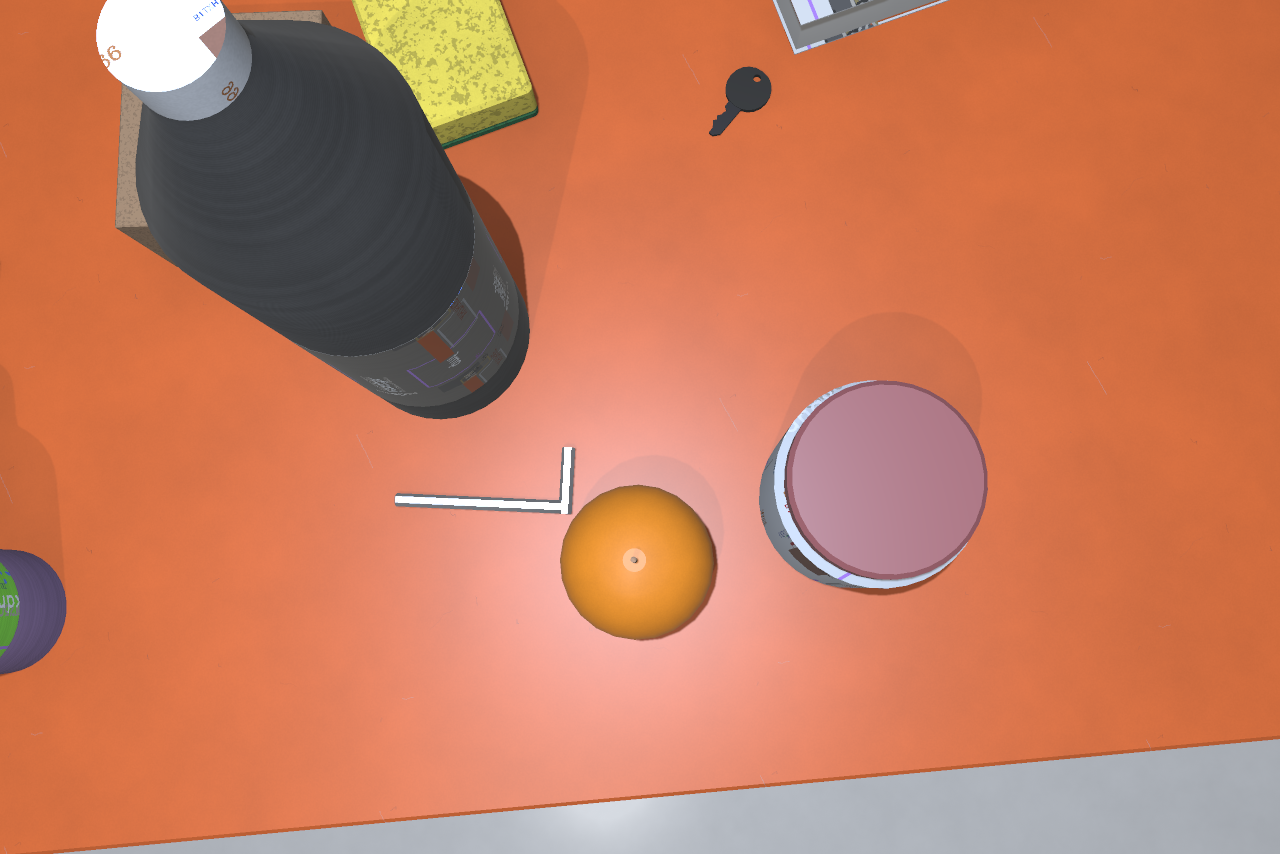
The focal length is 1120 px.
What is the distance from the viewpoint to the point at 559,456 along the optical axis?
0.554m

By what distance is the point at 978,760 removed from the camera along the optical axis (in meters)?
0.527

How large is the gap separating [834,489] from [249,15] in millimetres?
345

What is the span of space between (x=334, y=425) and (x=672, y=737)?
22.5 cm

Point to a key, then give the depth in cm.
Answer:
[742,96], 57.4 cm

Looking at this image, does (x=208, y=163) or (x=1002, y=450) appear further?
(x=1002, y=450)

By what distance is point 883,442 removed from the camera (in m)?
0.438

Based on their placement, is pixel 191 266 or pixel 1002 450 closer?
pixel 191 266

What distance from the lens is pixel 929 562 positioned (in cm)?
43.1

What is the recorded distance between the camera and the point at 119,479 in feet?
1.836

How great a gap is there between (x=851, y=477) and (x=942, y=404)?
0.151 feet

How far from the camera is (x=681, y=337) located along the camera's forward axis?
1.838 feet

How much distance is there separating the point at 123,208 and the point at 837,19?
0.352 metres

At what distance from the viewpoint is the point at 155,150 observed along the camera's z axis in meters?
0.294

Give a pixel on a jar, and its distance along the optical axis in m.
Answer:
(874, 486), 0.436 m

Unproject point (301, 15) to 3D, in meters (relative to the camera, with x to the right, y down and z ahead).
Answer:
(-0.157, -0.190, 0.521)

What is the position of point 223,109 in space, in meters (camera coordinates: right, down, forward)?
(-0.100, -0.076, 0.271)

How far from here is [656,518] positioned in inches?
19.24

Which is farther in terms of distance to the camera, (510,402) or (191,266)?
(510,402)
